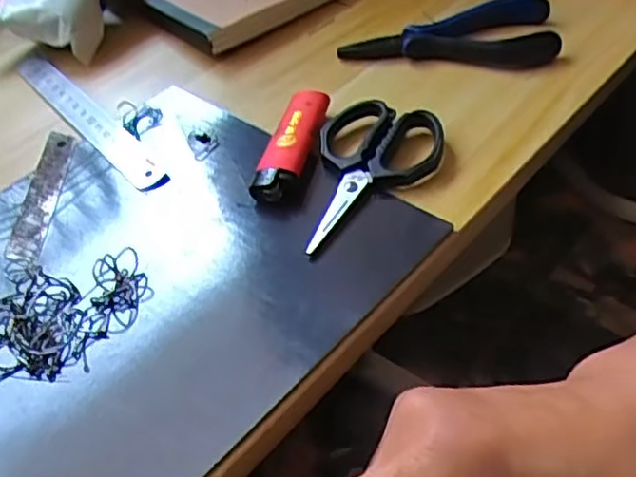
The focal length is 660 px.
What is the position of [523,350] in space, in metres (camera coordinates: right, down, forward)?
(0.370, 0.201, 1.188)

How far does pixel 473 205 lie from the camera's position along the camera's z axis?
30.0cm

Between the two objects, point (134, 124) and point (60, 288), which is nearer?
point (60, 288)

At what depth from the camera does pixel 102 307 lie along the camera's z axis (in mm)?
281

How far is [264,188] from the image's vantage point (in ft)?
1.011

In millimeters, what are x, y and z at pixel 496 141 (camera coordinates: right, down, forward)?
(89, -49, 329)

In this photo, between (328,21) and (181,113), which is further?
(328,21)

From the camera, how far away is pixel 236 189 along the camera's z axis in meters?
0.318

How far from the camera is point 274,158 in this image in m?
0.325

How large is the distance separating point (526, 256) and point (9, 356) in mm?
1209

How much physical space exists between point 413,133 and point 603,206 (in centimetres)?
124.8

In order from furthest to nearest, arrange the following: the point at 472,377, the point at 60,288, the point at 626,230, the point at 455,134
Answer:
the point at 626,230, the point at 472,377, the point at 455,134, the point at 60,288

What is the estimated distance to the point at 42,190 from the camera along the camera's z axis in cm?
33.9

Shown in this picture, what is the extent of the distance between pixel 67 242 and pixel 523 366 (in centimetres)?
102.4

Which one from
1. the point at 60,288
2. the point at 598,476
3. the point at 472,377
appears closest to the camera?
the point at 598,476

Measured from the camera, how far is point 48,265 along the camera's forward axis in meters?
0.301

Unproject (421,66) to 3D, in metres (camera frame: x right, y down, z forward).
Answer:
(0.059, -0.099, 0.377)

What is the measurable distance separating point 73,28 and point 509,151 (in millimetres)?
282

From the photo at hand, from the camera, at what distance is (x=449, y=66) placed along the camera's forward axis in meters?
0.374

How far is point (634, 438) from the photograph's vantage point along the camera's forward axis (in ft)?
0.740

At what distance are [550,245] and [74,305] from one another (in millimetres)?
1226

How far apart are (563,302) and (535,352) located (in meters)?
0.152

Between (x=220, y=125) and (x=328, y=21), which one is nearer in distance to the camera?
(x=220, y=125)
